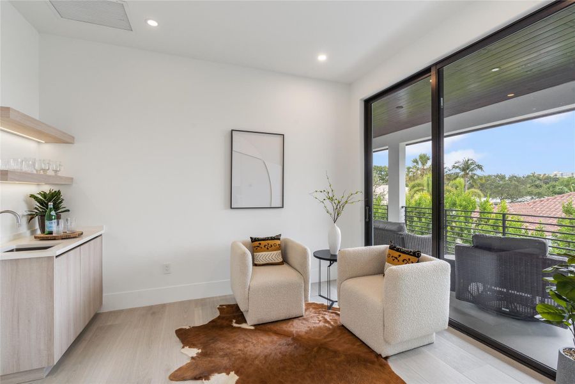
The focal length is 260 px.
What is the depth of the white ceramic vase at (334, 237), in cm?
306.4
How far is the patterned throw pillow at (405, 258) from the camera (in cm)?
245.5
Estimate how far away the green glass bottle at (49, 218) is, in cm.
233.0
